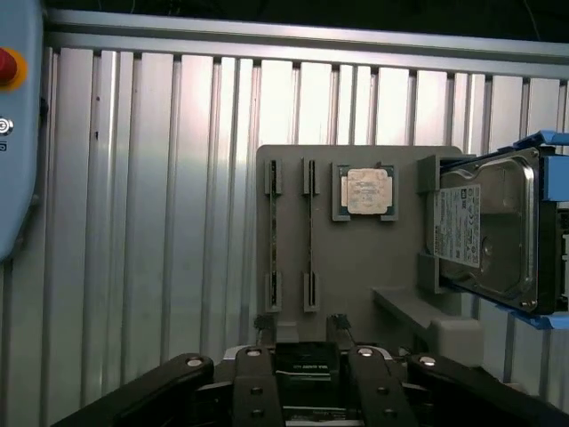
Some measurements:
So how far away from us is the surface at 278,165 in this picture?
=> 322 mm
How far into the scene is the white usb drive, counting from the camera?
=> No white usb drive in view, so I can't say.
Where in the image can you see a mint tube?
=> The camera can't see the mint tube from here.
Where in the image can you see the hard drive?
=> 485,232
